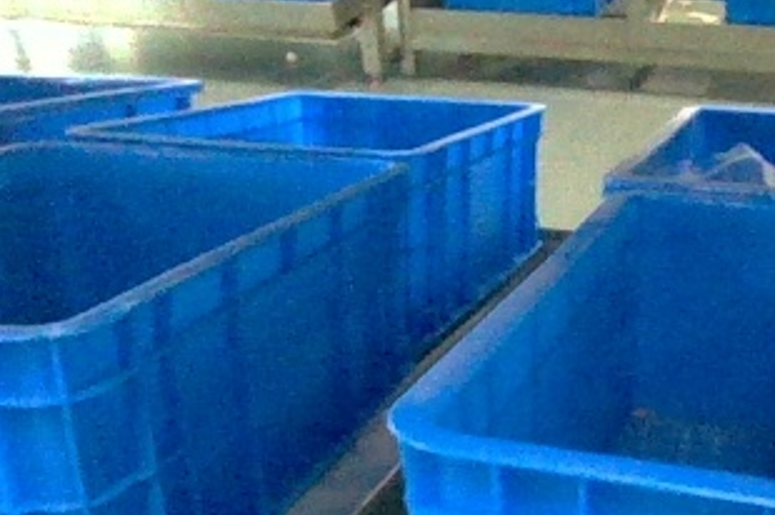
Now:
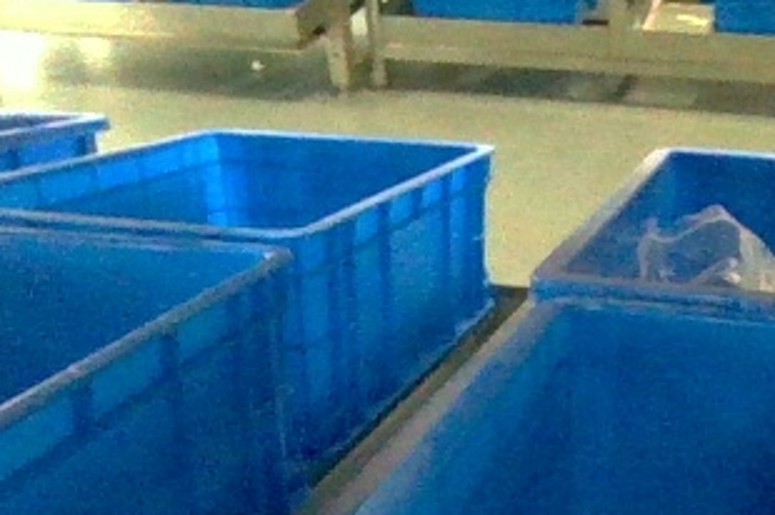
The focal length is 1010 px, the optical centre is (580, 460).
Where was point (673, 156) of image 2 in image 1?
[701, 112]
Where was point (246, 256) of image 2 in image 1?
[373, 166]
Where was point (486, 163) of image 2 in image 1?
[538, 119]
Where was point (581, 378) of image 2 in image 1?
[644, 255]
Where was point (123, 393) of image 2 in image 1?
[306, 247]
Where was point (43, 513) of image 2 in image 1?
[262, 323]
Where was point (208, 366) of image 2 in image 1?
[354, 242]
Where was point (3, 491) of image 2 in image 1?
[243, 297]
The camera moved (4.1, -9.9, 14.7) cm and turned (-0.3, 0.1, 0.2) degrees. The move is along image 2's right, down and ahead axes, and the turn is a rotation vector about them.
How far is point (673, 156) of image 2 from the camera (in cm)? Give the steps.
Same point in image 1: (701, 112)
Lens distortion: small
With the camera's turn undone = (701, 112) rotated by (0.3, -0.1, -0.2) degrees = (698, 106)
Disparity in y = 106 - 156 = -50 px
Pixels from centre = 106 - 460 = -354 px
Depth = (focal length * move down - pixels from centre * move ahead) / disparity = (1010 * (-9.9) - (-354) * 14.7) / (-50) = (-9999 - (-5203.8)) / (-50) = -4795.2 / (-50) = 95.9 cm
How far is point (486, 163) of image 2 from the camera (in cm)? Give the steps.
Same point in image 1: (538, 119)
Lens distortion: small
With the camera's turn undone = (538, 119) rotated by (0.3, -0.1, -0.2) degrees = (535, 113)
Disparity in y = 113 - 163 = -50 px
Pixels from centre = 113 - 460 = -347 px
Depth = (focal length * move down - pixels from centre * move ahead) / disparity = (1010 * (-9.9) - (-347) * 14.7) / (-50) = (-9999 - (-5100.9)) / (-50) = -4898.1 / (-50) = 98.0 cm
